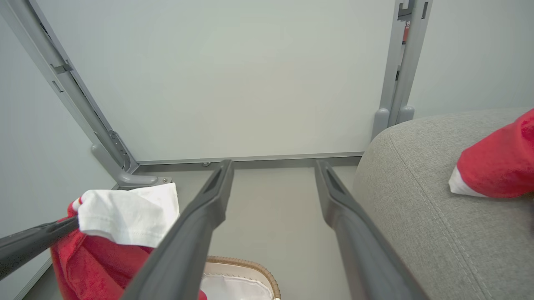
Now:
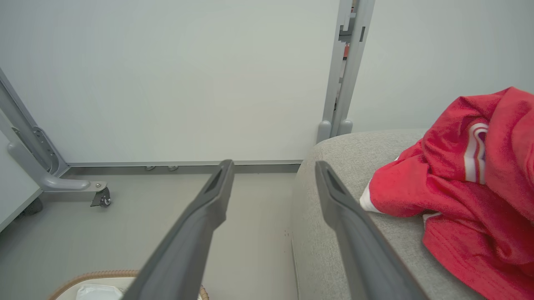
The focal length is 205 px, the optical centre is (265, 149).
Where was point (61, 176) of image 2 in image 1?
[133, 172]
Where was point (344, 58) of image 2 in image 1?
[404, 42]
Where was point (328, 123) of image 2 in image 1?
[385, 111]
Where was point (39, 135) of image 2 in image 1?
[113, 137]
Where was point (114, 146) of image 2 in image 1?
[176, 145]
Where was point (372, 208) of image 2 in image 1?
[468, 191]
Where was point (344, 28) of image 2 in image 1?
[404, 6]
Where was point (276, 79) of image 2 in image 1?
[329, 69]
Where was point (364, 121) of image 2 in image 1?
[428, 106]
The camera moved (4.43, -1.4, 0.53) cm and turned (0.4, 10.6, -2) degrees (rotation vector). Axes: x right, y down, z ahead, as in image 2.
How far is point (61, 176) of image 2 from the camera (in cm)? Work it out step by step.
In image 1: (133, 172)
Lens distortion: too large to triangulate
Estimated depth: about 72.9 cm
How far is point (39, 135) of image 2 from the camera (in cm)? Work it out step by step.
In image 1: (113, 137)
Lens distortion: too large to triangulate
Estimated depth: about 66.4 cm
